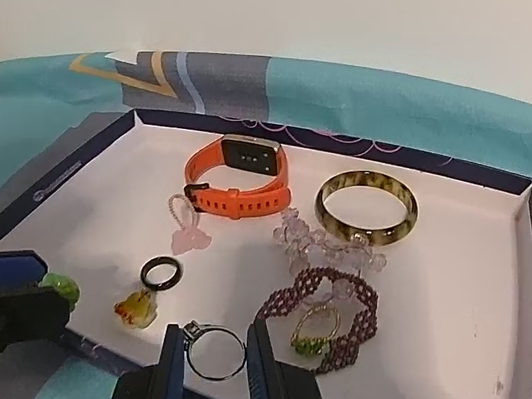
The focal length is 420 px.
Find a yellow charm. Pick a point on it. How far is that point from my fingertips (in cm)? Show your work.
Where the fingertips would meet: pixel (215, 349), depth: about 12.9 cm
Yellow charm: pixel (136, 309), depth: about 20.0 cm
Ahead = object depth - fingertip depth = 20.0 - 12.9 = 7.1 cm
Right of the fingertips: about -3.8 cm
Down from the fingertips: about 0.1 cm
Total distance = sqrt(ahead^2 + right^2 + down^2) = sqrt(7.1^2 + (-3.8)^2 + 0.1^2) = 8.1 cm
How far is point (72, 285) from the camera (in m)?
0.140
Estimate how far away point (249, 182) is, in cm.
27.7
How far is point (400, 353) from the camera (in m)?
0.171
